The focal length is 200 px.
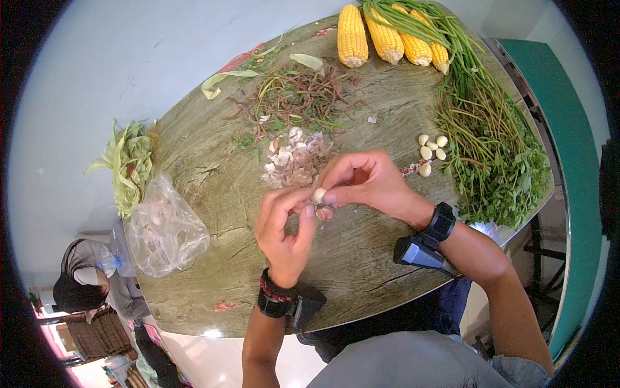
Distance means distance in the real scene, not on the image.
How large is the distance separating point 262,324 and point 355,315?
15.2 centimetres

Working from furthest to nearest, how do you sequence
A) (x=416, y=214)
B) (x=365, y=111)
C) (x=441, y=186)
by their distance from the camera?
1. (x=365, y=111)
2. (x=441, y=186)
3. (x=416, y=214)

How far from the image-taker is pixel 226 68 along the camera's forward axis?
0.380 metres

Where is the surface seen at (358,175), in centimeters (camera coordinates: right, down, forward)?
(6.2, -1.8, 26.0)

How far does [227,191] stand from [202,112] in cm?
21.0

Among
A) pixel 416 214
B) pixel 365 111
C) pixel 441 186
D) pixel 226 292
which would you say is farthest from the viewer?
pixel 226 292

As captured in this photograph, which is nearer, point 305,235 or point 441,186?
point 305,235

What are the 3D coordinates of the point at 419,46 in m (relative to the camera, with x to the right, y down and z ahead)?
(0.184, -0.244, 0.236)

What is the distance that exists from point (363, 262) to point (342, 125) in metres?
0.219

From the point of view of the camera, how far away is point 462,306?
1.213ft

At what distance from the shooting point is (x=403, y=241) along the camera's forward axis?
0.234 meters

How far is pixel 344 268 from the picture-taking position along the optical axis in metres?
0.290

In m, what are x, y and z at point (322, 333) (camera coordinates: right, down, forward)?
(0.028, 0.382, 0.428)

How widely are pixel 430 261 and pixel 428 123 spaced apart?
0.710 ft

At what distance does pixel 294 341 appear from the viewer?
0.492 metres

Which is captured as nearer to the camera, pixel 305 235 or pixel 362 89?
pixel 305 235

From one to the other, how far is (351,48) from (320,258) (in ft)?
1.137

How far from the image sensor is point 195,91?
407mm

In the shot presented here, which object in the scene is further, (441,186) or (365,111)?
(365,111)

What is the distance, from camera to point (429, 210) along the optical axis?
0.717 ft

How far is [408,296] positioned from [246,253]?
11.36 inches

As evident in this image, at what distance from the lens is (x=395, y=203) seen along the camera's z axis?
0.743 feet

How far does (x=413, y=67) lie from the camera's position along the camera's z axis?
11.29 inches
